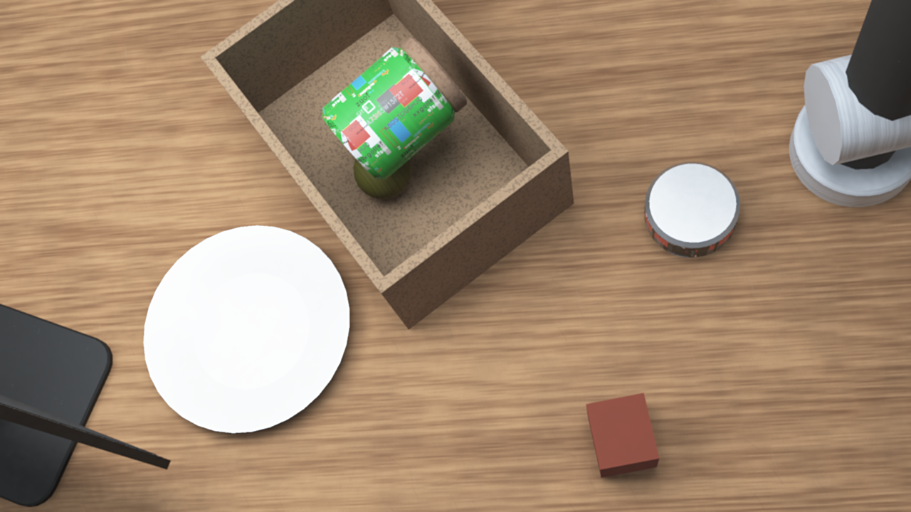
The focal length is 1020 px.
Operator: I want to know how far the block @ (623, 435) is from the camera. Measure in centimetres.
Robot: about 84.5 cm
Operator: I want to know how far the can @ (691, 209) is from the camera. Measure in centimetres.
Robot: about 92.2 cm
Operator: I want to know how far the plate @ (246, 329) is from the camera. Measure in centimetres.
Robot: about 98.2 cm
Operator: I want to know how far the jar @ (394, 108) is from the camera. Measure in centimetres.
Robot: about 87.6 cm
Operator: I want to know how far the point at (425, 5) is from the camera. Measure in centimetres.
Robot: about 93.5 cm
